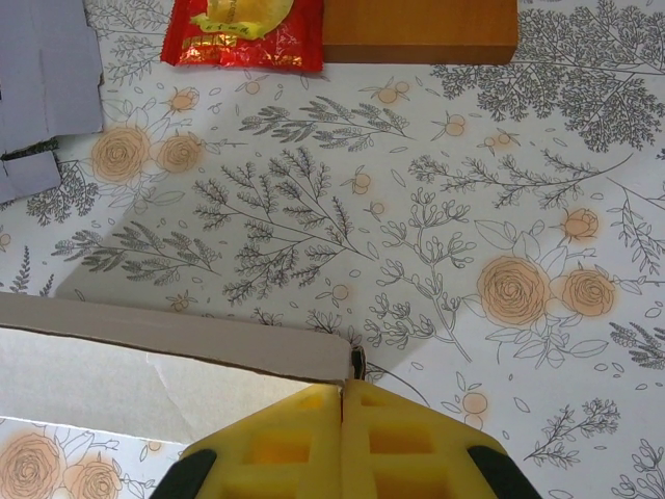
**Please report the offset of the red packet from the fingertips as a signed x, y, z triple in centimetres along the camera axes x forward, y left, z up.**
16.5, 2.9, 16.5

